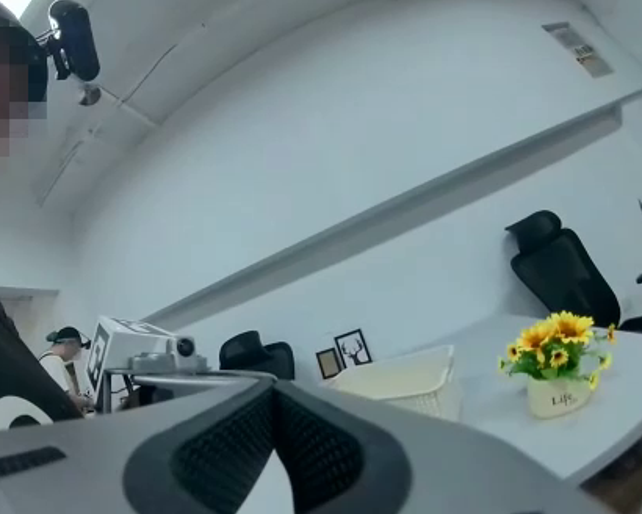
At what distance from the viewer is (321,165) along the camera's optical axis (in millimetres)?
1193

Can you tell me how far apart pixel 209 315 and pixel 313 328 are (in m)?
0.682

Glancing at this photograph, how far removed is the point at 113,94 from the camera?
114.9 cm

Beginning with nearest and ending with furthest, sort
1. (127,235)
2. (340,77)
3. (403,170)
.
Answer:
1. (403,170)
2. (340,77)
3. (127,235)

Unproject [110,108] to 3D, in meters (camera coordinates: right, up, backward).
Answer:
(-1.550, 1.178, -1.221)

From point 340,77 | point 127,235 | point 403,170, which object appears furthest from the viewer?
point 127,235

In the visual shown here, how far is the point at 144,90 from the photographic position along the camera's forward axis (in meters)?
1.267

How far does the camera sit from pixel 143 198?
1.485 metres

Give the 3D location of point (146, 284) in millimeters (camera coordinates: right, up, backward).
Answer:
(-1198, -183, -1364)

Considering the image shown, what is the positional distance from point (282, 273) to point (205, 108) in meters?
1.343

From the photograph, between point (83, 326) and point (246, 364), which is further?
point (83, 326)

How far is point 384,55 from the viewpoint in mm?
1203

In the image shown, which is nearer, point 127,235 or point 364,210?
point 364,210

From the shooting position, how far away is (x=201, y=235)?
1.307 metres

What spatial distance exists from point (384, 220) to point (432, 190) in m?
0.295

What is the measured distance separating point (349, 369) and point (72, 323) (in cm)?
268.1

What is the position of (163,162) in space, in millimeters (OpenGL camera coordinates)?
(-1158, 736, -1485)

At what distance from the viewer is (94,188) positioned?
5.644 ft

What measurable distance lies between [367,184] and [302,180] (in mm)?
326

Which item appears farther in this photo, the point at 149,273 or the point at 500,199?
the point at 149,273

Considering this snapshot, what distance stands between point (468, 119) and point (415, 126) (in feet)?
0.935

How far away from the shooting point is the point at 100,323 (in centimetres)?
16.0

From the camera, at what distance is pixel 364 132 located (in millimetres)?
1167
